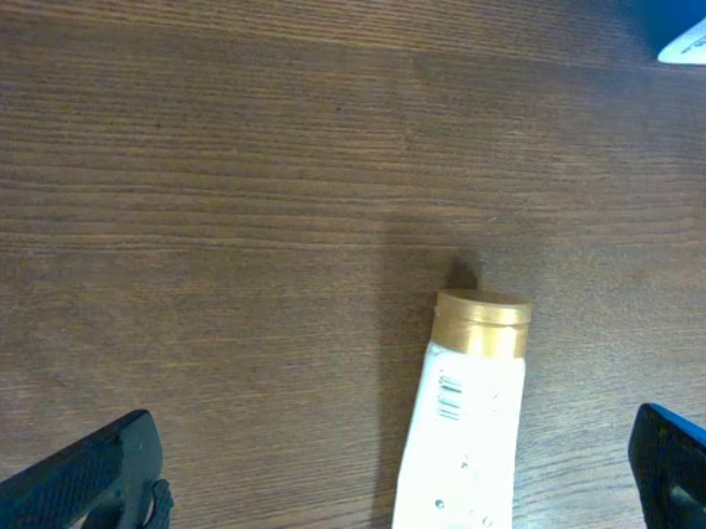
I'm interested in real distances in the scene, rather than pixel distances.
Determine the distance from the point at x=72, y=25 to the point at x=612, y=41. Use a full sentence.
From the point at x=72, y=25 to the point at x=612, y=41 it is 28.4 cm.

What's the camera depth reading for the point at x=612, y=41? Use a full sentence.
The point at x=612, y=41 has a depth from the camera of 26.9 cm.

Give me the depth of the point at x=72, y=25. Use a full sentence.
In this image, the depth of the point at x=72, y=25 is roughly 22.6 cm.

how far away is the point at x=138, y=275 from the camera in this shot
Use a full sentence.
Measured from the camera, the point at x=138, y=275 is 23.8 cm away.

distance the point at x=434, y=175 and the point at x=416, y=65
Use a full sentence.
The real-world distance between the point at x=434, y=175 and the point at x=416, y=65 is approximately 5.9 cm.

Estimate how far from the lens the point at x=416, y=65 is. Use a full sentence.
The distance between the lens and the point at x=416, y=65 is 25.2 cm.

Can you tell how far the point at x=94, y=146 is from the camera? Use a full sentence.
From where the picture was taken, the point at x=94, y=146 is about 23.1 cm away.

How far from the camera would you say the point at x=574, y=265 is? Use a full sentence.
The estimated depth of the point at x=574, y=265 from the camera is 27.5 cm.

